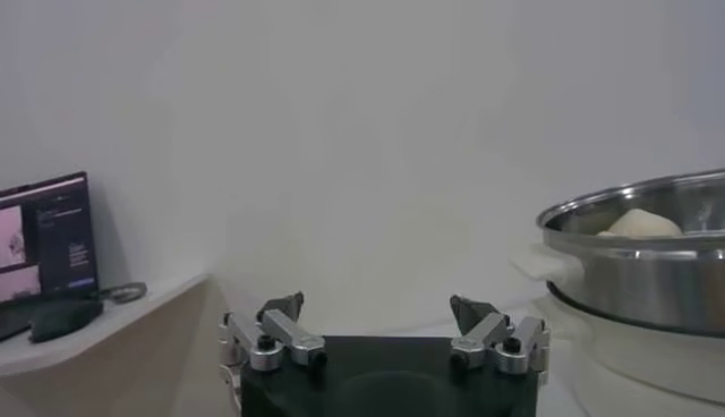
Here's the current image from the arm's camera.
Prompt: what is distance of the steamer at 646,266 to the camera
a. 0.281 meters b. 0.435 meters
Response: a

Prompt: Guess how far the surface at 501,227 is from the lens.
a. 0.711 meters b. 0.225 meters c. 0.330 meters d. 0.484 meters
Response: a

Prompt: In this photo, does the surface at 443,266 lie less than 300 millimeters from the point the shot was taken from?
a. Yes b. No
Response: b

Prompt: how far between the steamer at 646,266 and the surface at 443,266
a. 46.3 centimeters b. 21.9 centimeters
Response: a

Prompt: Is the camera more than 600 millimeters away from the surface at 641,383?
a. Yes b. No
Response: b

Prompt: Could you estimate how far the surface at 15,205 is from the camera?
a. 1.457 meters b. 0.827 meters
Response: b

